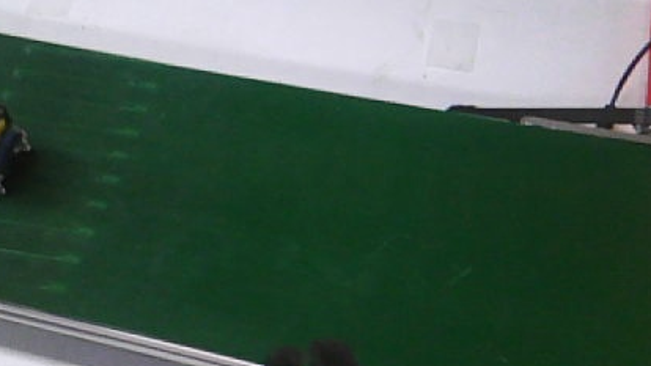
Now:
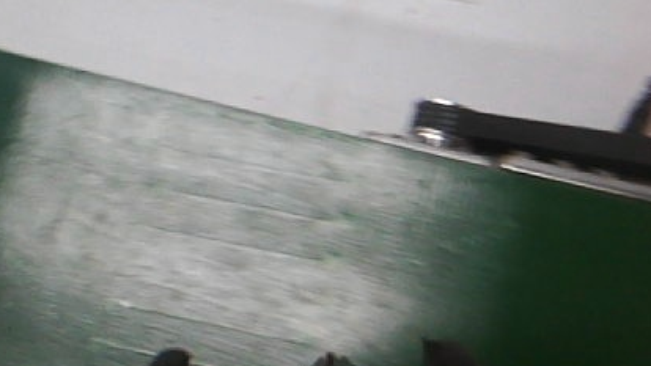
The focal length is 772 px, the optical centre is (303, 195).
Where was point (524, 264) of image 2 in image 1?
[541, 180]
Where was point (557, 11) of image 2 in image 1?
[528, 75]
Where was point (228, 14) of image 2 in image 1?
[287, 79]
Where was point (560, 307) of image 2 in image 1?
[570, 205]
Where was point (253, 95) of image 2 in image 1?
hidden
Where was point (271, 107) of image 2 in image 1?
hidden
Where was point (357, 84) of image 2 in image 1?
hidden
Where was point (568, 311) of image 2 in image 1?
[576, 207]
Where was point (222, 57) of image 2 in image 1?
hidden
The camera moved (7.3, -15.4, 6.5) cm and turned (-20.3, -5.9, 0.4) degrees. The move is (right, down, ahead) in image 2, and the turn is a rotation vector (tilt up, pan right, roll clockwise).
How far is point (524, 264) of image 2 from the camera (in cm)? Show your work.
In image 1: (541, 180)
Lens distortion: small
Without the rotation = (541, 180) rotated by (20.3, 5.9, -0.4) degrees = (653, -117)
Shift in y = -117 - 264 = -381 px
Pixels from centre = -117 - 195 = -312 px
Depth = (focal length × move down - pixels from centre × move ahead) / shift = (772 × (-15.4) - (-312) × 6.5) / (-381) = (-11888.8 - (-2028)) / (-381) = -9860.8 / (-381) = 25.9 cm
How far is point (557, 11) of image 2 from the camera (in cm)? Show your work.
In image 1: (528, 75)
Lens distortion: small
Without the rotation = (528, 75) rotated by (20.3, 5.9, -0.4) degrees = (653, -250)
Shift in y = -250 - 11 = -261 px
Pixels from centre = -250 - 195 = -445 px
Depth = (focal length × move down - pixels from centre × move ahead) / shift = (772 × (-15.4) - (-445) × 6.5) / (-261) = (-11888.8 - (-2892.5)) / (-261) = -8996.3 / (-261) = 34.5 cm
